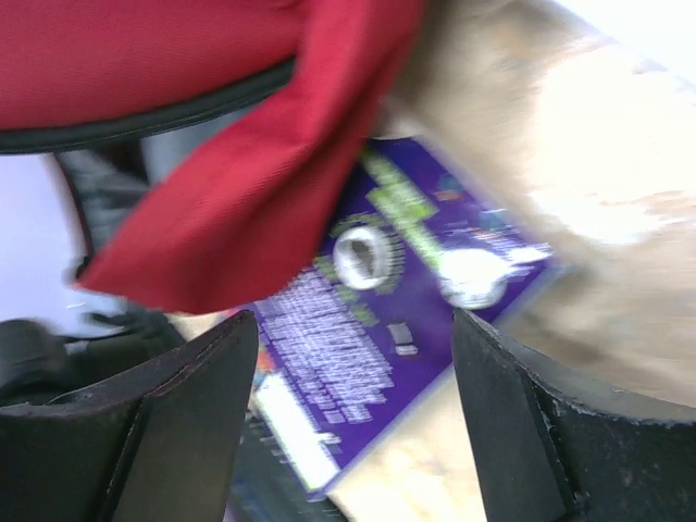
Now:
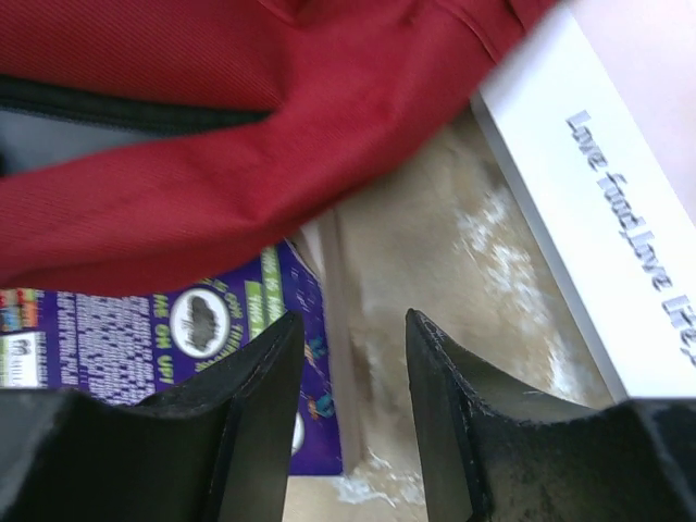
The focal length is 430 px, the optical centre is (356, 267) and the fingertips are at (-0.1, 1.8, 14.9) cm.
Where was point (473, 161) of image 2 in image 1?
[496, 12]
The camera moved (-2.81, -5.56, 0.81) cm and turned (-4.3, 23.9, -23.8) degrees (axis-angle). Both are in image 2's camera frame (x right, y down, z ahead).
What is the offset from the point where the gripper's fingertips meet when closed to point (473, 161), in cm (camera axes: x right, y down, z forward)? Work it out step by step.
Match in image 1: (496, 12)
Lens distortion: small
Corrected for the turn = (496, 12) rotated by (4.3, -23.9, 23.8) degrees = (411, 33)
Shift in y = 33 - 161 = -128 px
Pixels from centre = 33 - 267 = -234 px
Depth = (focal length * move down - pixels from centre * move ahead) / shift = (430 * (-5.56) - (-234) * 0.81) / (-128) = (-2390.8 - (-189.54)) / (-128) = -2201.26 / (-128) = 17.2 cm
Right of the camera = (x - centre x) * depth / focal length = (473 - 356) * 17.2 / 430 = 4.7 cm
Down from the camera = (y - centre y) * depth / focal length = (161 - 267) * 17.2 / 430 = -4.2 cm
From the fingertips = (right, down, depth) - fingertips = (4.7, -4.2, 17.2) - (-0.1, 1.8, 14.9) = (4.8, -6.0, 2.3) cm
Would the fingertips close on that exact spot? no
